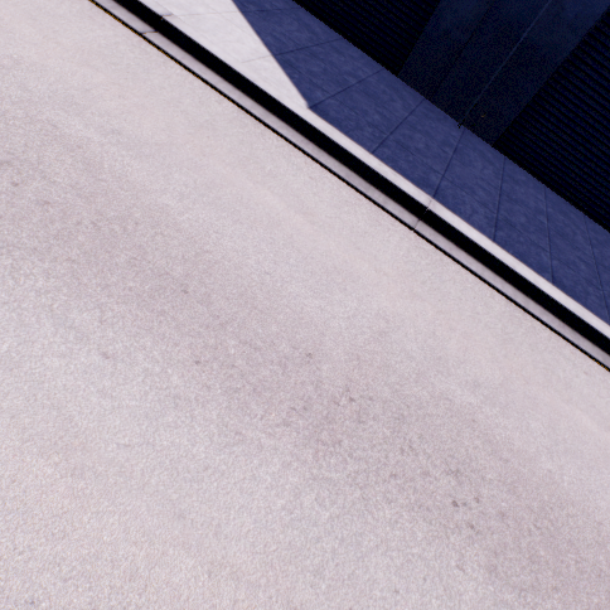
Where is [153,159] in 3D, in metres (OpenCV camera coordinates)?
(-1.69, -1.62, 4.67)

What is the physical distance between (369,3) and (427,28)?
164 cm

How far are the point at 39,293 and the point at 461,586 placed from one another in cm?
397

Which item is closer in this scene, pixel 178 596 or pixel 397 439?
pixel 178 596

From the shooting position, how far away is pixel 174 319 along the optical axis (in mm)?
3474

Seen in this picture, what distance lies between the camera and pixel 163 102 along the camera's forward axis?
548cm

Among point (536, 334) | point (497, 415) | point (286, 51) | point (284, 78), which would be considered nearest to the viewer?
point (497, 415)

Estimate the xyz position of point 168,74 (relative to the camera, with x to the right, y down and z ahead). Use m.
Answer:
(-1.94, -3.26, 5.98)

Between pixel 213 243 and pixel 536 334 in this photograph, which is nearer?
pixel 213 243

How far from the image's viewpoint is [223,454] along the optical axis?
2.92 meters

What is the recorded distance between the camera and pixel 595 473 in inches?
179

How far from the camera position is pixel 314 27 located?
9768mm

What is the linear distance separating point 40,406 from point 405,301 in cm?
388

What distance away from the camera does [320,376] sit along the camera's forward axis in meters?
3.75

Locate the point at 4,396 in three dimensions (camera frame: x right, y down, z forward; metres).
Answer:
(-1.89, 0.58, 2.60)

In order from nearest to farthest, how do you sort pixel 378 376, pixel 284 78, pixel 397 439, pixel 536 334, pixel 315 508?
pixel 315 508 < pixel 397 439 < pixel 378 376 < pixel 536 334 < pixel 284 78

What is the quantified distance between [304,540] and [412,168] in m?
6.23

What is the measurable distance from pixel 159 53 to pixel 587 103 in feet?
30.8

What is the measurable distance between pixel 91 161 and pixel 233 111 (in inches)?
104

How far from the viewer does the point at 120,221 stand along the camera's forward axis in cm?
390

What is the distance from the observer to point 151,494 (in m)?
2.58

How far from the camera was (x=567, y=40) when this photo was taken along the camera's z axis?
8.74 metres

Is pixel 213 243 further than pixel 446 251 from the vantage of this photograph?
No
